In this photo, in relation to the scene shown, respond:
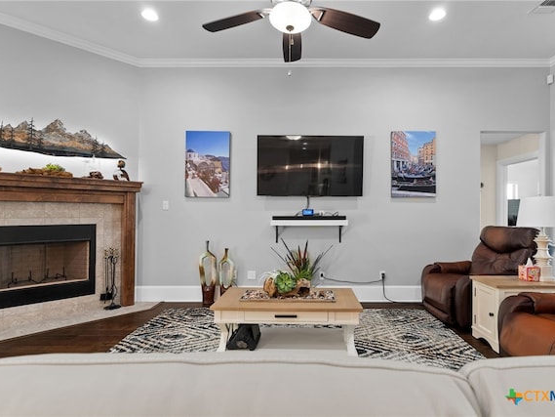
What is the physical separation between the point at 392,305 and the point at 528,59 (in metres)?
3.51

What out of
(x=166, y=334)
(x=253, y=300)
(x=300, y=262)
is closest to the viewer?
(x=253, y=300)

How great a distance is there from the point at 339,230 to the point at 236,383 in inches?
156

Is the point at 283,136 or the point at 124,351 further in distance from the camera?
the point at 283,136

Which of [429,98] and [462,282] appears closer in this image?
[462,282]

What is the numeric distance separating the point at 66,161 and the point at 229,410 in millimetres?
4197

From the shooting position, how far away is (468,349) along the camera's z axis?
2834mm

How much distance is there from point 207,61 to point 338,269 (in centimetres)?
314

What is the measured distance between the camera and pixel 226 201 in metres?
4.44

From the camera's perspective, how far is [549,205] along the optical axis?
2823mm

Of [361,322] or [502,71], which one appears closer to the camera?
[361,322]

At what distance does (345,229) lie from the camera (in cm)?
442

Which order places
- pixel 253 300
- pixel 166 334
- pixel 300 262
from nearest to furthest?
pixel 253 300 → pixel 166 334 → pixel 300 262

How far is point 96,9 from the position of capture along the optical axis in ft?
11.1

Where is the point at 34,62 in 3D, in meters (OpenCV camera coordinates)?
(-2.63, -1.57, 3.74)

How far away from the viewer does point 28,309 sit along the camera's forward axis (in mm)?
3479

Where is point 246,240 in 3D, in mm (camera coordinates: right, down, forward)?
(-399, 411, 4421)

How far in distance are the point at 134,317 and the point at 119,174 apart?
1.75 m

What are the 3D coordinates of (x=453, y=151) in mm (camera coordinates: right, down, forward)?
(2240, -722, 4417)

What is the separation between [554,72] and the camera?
4345mm

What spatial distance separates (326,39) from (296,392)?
404 centimetres

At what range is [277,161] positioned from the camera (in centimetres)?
436

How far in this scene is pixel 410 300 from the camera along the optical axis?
172 inches
